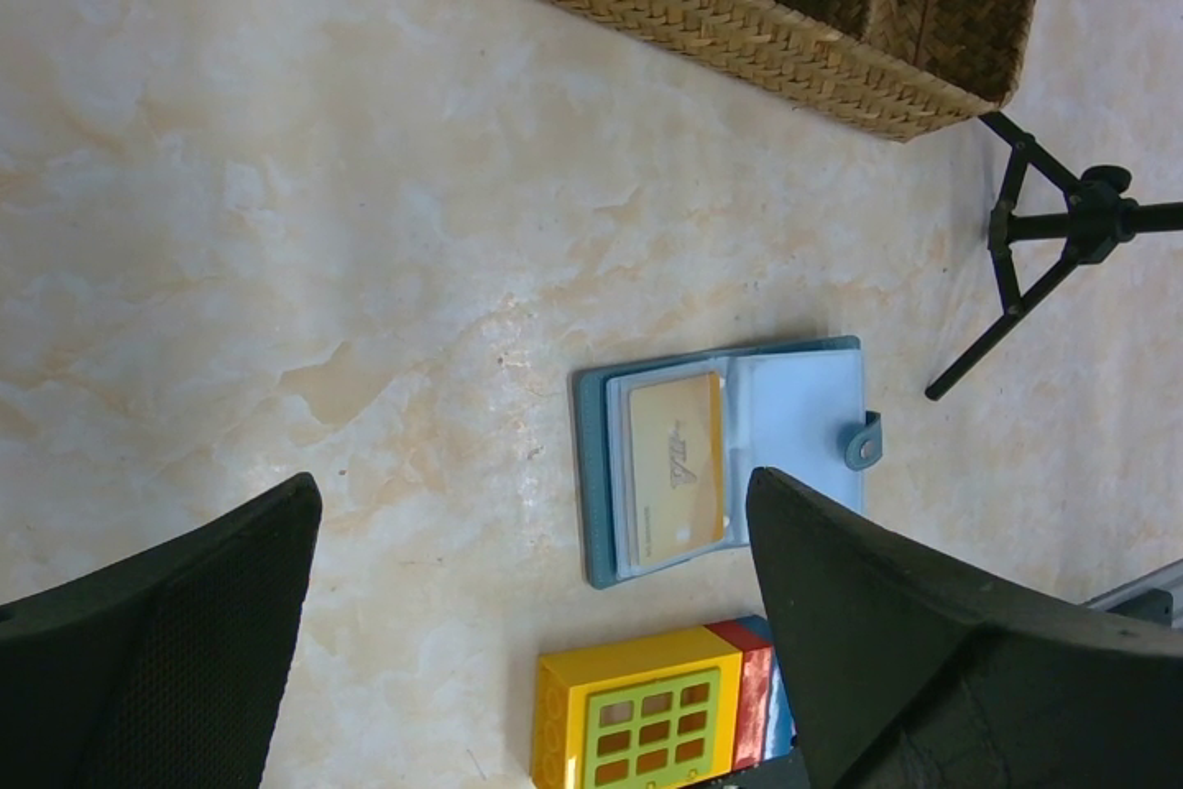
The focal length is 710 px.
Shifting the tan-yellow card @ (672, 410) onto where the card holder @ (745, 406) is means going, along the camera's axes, 3.9 cm right, 0.1 cm up and 1.9 cm forward.
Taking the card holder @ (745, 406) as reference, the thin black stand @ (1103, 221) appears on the right side in the photo.
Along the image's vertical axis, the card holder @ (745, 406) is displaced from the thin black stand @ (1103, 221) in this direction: down.
